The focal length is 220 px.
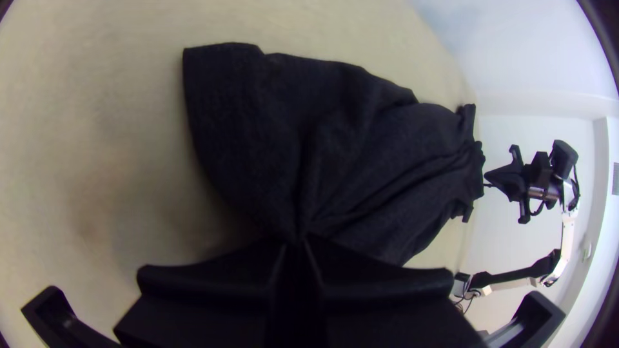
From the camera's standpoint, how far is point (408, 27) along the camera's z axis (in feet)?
0.782

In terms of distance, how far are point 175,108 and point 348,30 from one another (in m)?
0.158

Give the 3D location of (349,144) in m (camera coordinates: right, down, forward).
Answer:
(0.038, -0.023, 0.145)

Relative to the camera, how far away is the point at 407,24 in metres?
0.237

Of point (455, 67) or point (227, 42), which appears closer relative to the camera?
point (227, 42)

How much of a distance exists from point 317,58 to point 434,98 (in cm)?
25.7

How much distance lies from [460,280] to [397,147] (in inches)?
26.19

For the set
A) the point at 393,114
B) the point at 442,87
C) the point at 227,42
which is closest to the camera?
the point at 227,42

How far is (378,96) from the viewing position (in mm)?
165

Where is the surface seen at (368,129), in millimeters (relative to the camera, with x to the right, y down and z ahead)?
(56, -37, 159)

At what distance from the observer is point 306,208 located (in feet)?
0.396

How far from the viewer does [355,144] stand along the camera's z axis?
0.487 feet

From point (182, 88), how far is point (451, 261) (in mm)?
671

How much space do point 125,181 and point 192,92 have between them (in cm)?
5.4

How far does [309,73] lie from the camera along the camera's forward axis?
13.1cm

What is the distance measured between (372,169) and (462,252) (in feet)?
2.393

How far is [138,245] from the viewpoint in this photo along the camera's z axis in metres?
0.087

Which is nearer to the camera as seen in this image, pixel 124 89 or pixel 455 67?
pixel 124 89

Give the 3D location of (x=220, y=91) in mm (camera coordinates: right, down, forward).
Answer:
(-37, -44, 101)

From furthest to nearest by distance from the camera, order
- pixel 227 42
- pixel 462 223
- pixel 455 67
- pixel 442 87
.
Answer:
pixel 462 223
pixel 455 67
pixel 442 87
pixel 227 42

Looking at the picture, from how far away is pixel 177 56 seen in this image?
9.0 cm

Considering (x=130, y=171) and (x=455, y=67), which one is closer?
(x=130, y=171)

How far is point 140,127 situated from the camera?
0.085 metres
